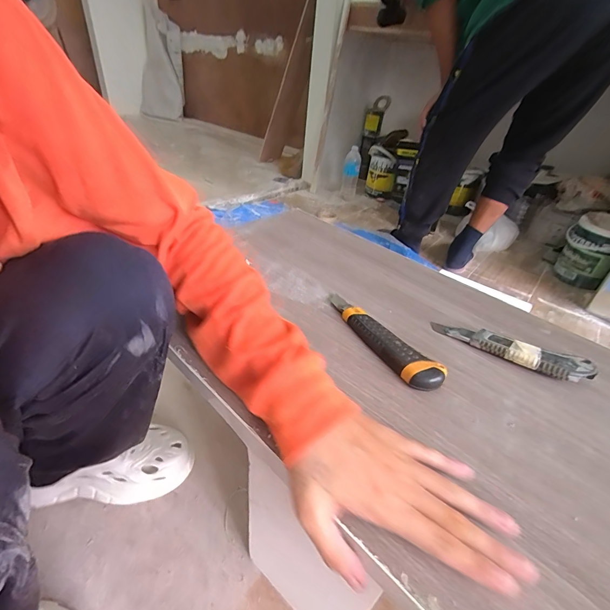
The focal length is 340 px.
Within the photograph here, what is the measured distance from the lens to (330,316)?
430 millimetres

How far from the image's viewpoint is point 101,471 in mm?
476

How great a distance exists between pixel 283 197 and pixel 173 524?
1.569 m

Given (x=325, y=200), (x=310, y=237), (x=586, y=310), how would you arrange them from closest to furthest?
1. (x=310, y=237)
2. (x=586, y=310)
3. (x=325, y=200)

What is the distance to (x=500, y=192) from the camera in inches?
44.49

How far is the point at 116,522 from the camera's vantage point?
0.484 metres

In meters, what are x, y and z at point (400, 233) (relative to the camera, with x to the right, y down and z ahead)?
(0.343, -0.257, 1.233)

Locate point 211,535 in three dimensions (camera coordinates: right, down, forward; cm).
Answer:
(-13.1, 32.5, 48.4)

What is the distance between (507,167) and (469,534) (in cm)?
108.0

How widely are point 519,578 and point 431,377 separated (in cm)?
15.8

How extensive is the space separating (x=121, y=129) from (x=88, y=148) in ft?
0.113

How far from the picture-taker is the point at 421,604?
0.206 meters

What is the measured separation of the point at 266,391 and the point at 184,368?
0.419ft

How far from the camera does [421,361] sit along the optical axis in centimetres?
34.2

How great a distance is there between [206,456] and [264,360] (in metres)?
0.389

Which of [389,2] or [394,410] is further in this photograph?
[389,2]

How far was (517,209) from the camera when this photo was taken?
1577 millimetres

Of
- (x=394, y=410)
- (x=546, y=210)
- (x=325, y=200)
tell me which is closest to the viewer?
(x=394, y=410)

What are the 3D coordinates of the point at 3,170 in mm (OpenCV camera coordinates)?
(-190, -84, 216)

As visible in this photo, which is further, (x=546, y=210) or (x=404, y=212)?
(x=546, y=210)

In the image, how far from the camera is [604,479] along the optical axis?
27.9cm

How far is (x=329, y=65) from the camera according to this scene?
63.92 inches
